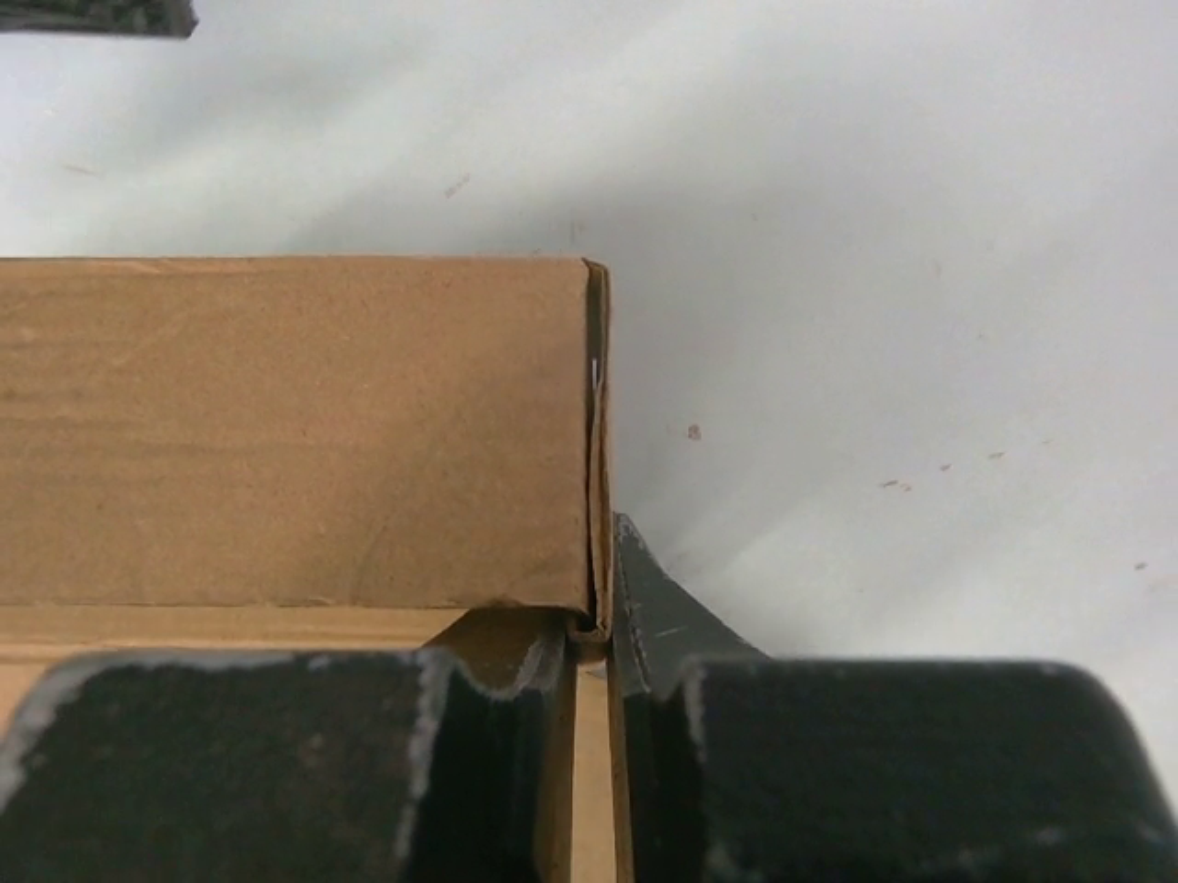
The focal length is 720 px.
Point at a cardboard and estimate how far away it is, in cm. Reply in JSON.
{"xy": [243, 431], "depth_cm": 9.6}
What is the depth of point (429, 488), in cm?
9.4
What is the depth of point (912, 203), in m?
0.20
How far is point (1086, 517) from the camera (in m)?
0.18
